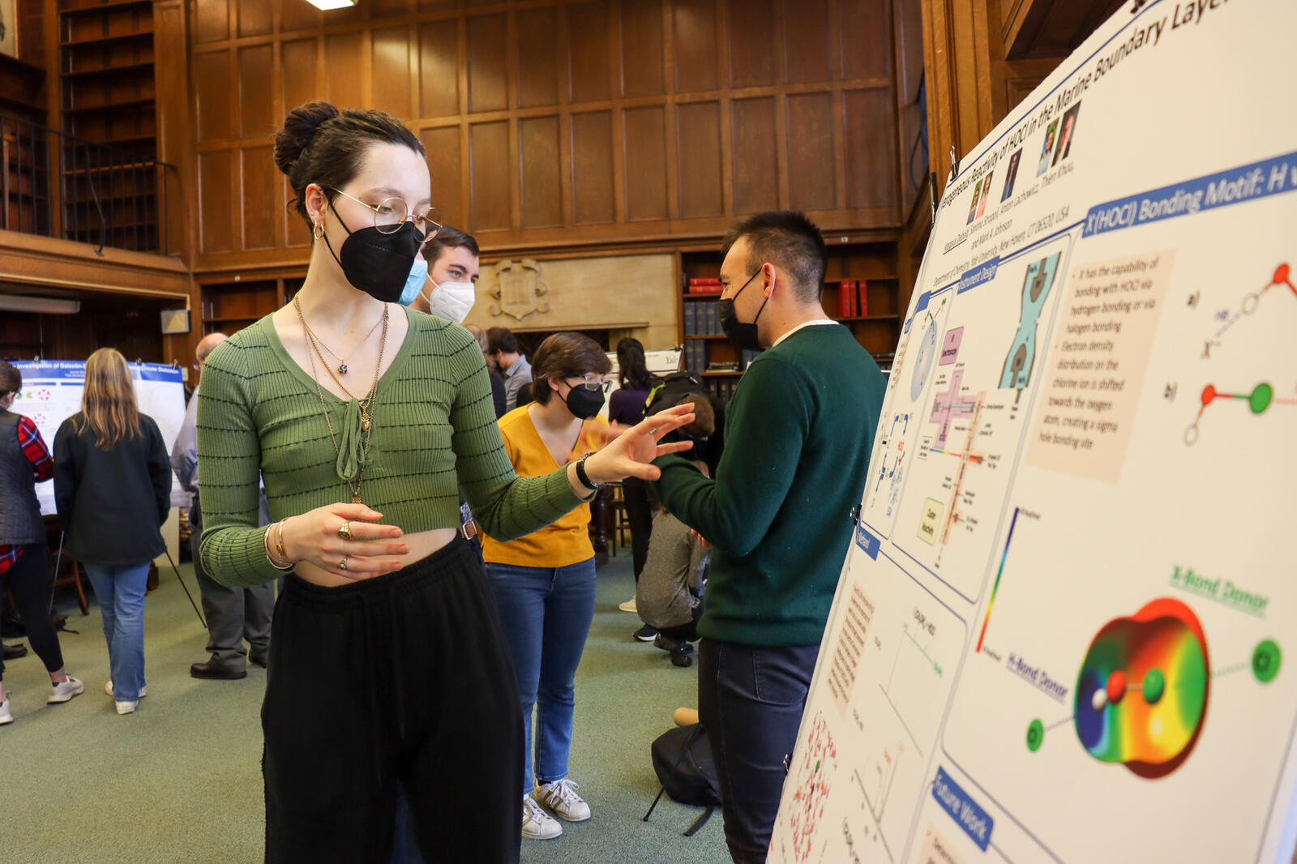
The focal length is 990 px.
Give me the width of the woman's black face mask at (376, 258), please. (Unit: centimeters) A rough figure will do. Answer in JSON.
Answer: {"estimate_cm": 12}
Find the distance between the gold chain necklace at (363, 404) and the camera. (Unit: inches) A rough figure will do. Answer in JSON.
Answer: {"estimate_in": 49}
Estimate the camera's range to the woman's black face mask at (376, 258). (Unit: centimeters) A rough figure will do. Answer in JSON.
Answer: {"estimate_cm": 127}
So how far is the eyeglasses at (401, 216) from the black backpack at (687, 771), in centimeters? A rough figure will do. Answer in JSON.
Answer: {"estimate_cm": 165}
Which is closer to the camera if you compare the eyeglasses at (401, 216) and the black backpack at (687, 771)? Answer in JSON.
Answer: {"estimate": "eyeglasses"}
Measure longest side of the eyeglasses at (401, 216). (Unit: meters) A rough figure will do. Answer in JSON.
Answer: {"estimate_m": 0.15}
